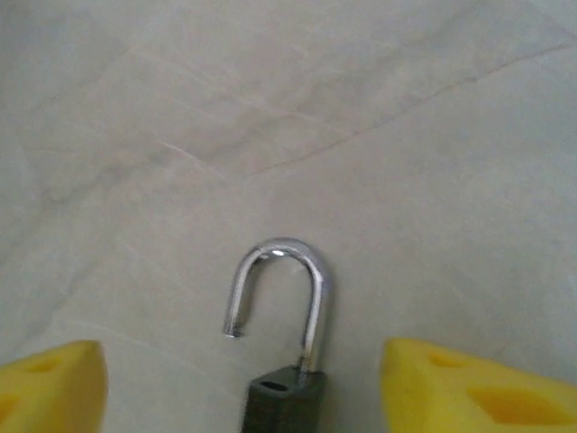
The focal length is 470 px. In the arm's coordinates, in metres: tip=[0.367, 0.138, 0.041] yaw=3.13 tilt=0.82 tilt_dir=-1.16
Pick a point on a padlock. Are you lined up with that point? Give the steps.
Padlock: at (278, 413)
Going straight down, the gripper lands at: (285, 354)
Gap right in the picture: about 0.007 m
Gap up in the picture: about -0.009 m
Picture right, in the arm's axes = (cos(yaw), sin(yaw)) = (cos(3.13), sin(3.13)) = (-1.000, 0.012)
Picture up, in the arm's axes = (-sin(yaw), cos(yaw)) = (-0.012, -1.000)
Move = gap right * picture right + gap up * picture up = 0.007 * (-1.000, 0.012) + (-0.009) * (-0.012, -1.000) = (-0.007, 0.009) m
Target = tip + move = (0.367, 0.138) + (-0.007, 0.009) = (0.360, 0.147) m
Distance to move = sqrt((-0.007)^2 + 0.009^2) = 0.011 m
Lined up (within 0.02 m)? 0.011 < 0.02, so yes
